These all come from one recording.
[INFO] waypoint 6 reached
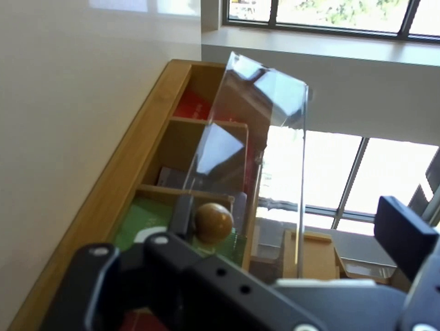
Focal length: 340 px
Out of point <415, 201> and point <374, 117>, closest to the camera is point <374, 117>.
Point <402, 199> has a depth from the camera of 302 centimetres.
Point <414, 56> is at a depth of 202 centimetres.
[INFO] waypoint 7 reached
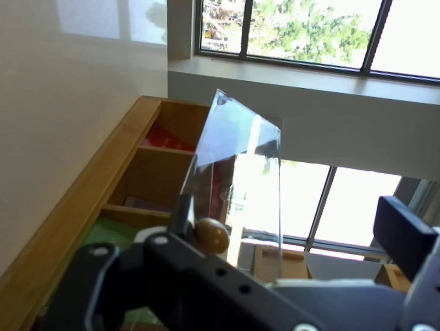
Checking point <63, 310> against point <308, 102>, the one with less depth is point <63, 310>.
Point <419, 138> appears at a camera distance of 217 centimetres.
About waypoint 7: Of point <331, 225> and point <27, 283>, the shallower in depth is point <27, 283>.
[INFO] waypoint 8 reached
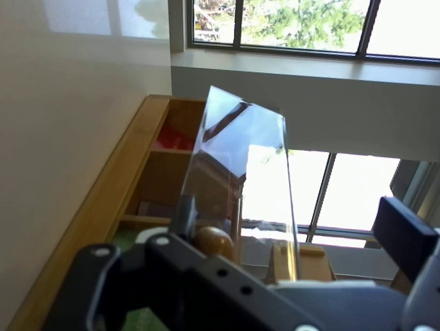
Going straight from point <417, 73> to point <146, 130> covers 240 centimetres.
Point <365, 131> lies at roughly 224 centimetres from the camera.
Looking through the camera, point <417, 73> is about 216 centimetres away.
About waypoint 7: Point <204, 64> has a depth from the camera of 229 centimetres.
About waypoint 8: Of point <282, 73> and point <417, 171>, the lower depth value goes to point <282, 73>.
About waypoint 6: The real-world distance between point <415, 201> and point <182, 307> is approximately 339 centimetres.
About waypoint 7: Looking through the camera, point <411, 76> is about 231 centimetres away.
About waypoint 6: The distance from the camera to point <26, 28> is 13 centimetres.
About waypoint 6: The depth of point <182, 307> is 10 centimetres.
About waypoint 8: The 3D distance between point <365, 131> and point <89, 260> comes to 238 centimetres.
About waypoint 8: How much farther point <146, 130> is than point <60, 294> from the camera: 15 centimetres.
